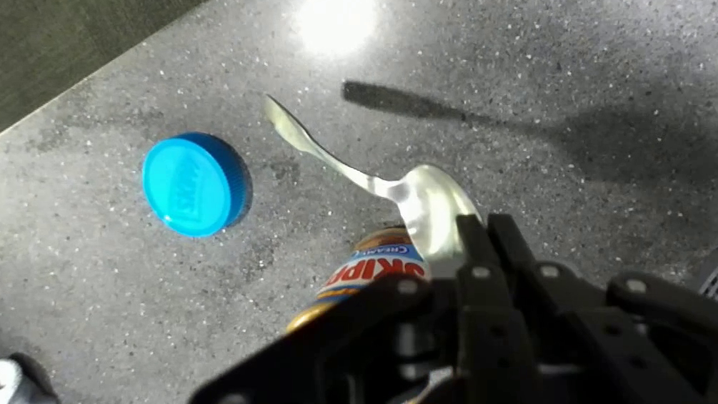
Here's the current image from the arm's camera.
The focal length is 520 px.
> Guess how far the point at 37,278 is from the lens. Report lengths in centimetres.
51.0cm
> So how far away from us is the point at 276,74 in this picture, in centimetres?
34.5cm
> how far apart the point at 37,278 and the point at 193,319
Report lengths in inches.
6.8in
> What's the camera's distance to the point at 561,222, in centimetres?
31.0cm
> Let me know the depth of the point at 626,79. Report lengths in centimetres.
27.2cm
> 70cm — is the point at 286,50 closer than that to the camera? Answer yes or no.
yes
